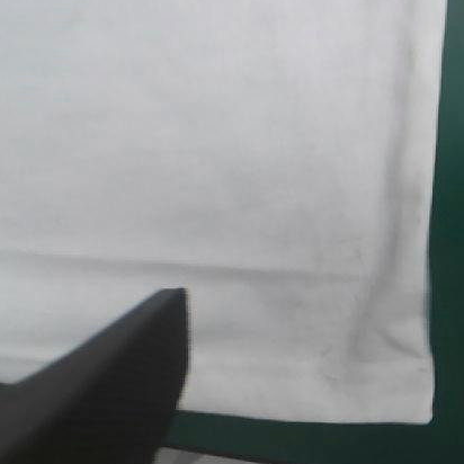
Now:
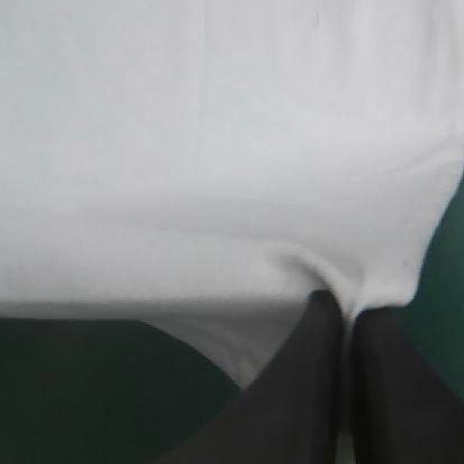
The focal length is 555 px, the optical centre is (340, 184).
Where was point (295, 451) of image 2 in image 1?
on the gripper
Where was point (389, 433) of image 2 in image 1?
on the gripper
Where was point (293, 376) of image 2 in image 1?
on the gripper
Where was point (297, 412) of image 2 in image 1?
on the gripper
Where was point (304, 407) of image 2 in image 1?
on the gripper
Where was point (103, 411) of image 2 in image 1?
out of view
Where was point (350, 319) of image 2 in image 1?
on the gripper
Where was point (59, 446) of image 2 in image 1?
out of view
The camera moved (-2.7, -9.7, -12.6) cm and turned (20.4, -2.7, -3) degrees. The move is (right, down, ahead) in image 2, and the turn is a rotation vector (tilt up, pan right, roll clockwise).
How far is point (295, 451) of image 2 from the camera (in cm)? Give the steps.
In image 1: it moves with the camera, so can't triangulate
Depth by eye ≈ 6.4 cm
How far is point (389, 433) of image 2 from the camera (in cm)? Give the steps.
In image 1: it moves with the camera, so can't triangulate
Depth by eye ≈ 7.0 cm
